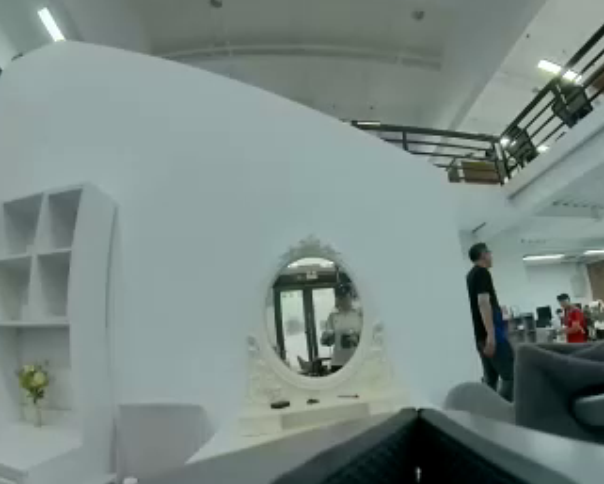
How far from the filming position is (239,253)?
145.0cm

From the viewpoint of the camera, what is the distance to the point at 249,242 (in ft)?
4.800

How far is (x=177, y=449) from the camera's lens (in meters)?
1.184

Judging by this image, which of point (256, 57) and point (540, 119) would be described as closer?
point (540, 119)

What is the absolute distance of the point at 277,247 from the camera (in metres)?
1.441

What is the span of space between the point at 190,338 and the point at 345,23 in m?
4.792

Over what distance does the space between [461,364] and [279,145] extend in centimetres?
154.3

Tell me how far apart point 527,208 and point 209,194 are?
11.172 ft

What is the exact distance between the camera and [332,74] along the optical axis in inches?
191.06

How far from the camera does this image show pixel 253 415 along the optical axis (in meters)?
1.101

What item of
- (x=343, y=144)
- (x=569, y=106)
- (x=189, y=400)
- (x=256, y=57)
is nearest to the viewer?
(x=189, y=400)

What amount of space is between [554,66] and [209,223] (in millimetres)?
5750

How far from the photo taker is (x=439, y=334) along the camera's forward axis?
1.260 metres

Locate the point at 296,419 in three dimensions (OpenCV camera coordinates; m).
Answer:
(-0.065, 0.731, 1.107)

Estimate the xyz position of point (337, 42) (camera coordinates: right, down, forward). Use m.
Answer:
(0.371, -3.329, 4.345)

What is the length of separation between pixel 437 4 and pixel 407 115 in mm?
2324

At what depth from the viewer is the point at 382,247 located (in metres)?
1.412

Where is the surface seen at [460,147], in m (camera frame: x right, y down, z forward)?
(2.050, -1.350, 3.377)

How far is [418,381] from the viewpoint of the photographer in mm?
1196

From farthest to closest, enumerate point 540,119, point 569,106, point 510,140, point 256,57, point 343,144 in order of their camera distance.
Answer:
point 256,57, point 510,140, point 540,119, point 569,106, point 343,144

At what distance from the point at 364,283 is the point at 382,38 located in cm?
458.6

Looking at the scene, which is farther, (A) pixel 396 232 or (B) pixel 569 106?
(B) pixel 569 106

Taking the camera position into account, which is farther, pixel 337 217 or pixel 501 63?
pixel 501 63
